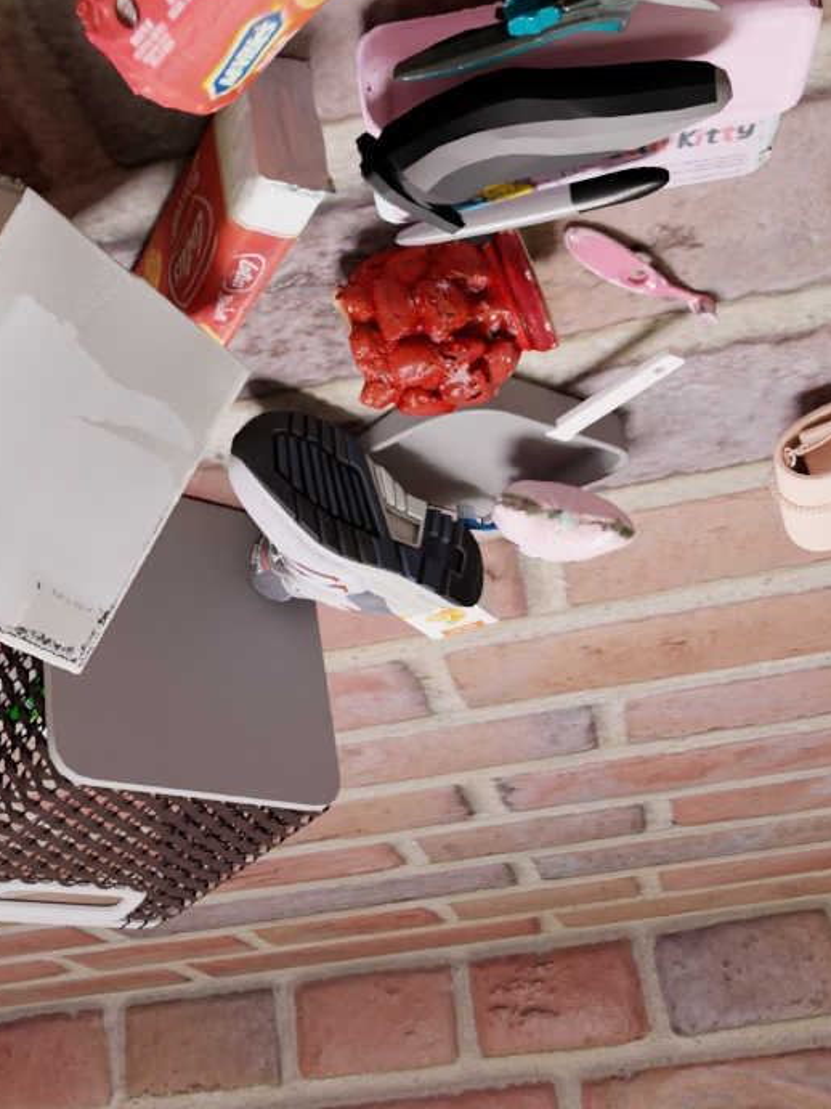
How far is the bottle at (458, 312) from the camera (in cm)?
79.4
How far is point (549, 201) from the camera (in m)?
0.72
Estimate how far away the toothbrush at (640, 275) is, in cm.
82.7
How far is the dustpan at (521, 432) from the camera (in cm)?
95.8
